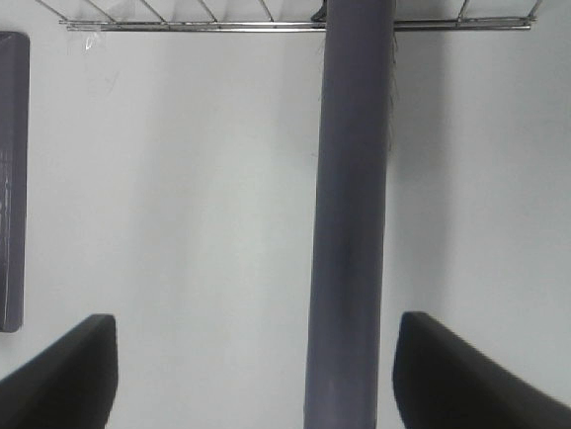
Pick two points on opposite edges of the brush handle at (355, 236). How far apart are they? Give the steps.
Actual size ≈ 2.8 cm
Edges: (314, 235), (383, 238)
Size in the image = √((383 - 314)² + (238 - 235)²) = 69 px
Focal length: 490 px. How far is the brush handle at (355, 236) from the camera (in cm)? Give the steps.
Distance from the camera = focal length × actual size / size in the image = 490 × 2.8 / 69 = 19.9 cm
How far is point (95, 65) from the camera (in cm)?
35.1
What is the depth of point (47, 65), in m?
0.360
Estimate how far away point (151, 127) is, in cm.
34.4
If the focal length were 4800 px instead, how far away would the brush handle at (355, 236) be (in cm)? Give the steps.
Distance from the camera = focal length × actual size / size in the image = 4800 × 2.8 / 69 = 194.8 cm
